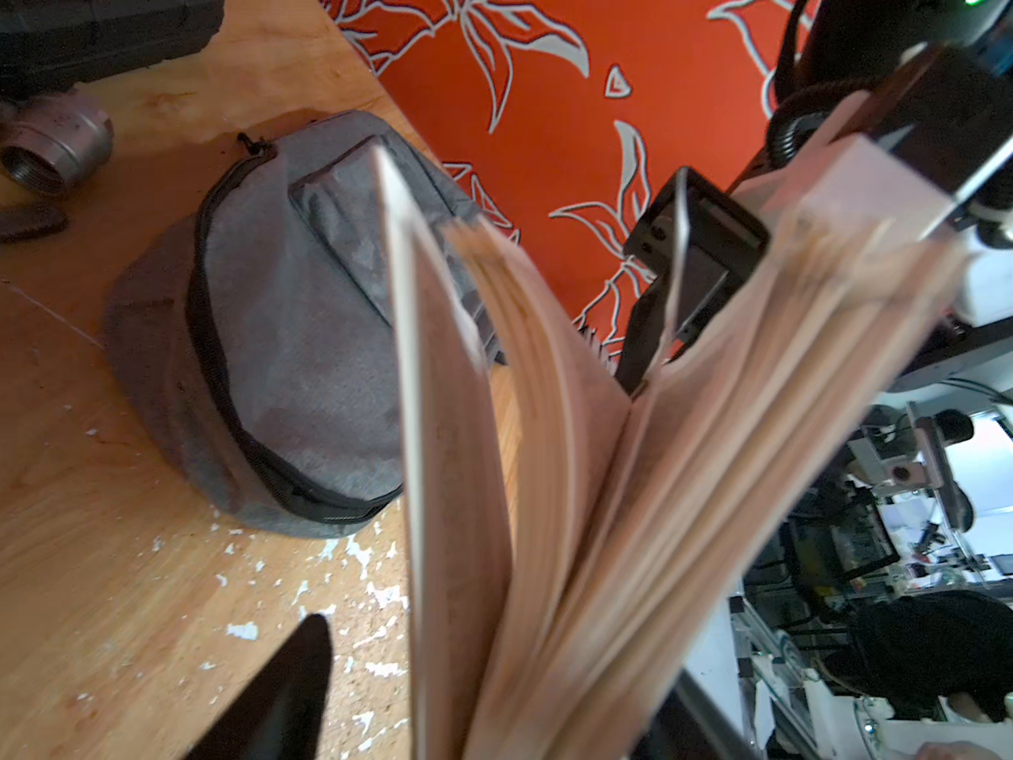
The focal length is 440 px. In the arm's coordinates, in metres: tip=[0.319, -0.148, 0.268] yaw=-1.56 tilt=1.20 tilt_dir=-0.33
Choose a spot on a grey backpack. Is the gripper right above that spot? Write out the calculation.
Grey backpack: pixel (247, 315)
Spot straight below the gripper: (465, 638)
Gap right in the image ≈ -0.039 m
Gap up in the image ≈ 0.178 m
Image right, in the arm's axes = (cos(yaw), sin(yaw)) = (cos(-1.56), sin(-1.56)) = (0.011, -1.000)
Image up, in the arm's axes = (-sin(yaw), cos(yaw)) = (1.000, 0.011)
Move = gap right × image right + gap up × image up = -0.039 × (0.011, -1.000) + 0.178 × (1.000, 0.011) = (0.178, 0.041) m
Target = tip + move = (0.319, -0.148) + (0.178, 0.041) = (0.497, -0.107) m
Distance to move = √(0.178² + 0.041²) = 0.183 m
Lined up (within 0.02 m)? 0.183 ≥ 0.02, so no
